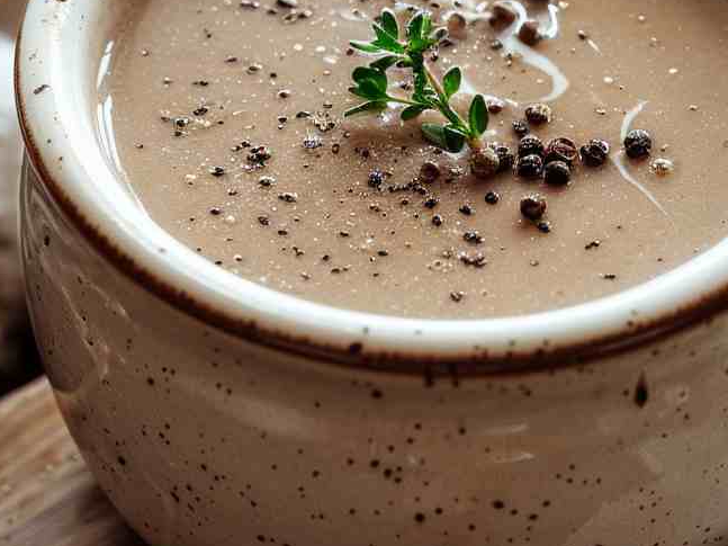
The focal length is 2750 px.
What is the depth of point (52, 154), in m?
0.36
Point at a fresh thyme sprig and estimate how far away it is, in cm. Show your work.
Location: (421, 82)
Edges: (375, 21), (478, 149)
Apparent span = sqrt((478 - 375)^2 + (149 - 21)^2) = 164 px
True span: about 2.3 cm
Distance = focal length * true span / apparent span = 2750 * 2.3 / 164 = 38.6 cm
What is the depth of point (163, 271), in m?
0.35
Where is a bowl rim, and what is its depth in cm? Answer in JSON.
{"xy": [395, 332], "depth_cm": 34.1}
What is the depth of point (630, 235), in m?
0.38
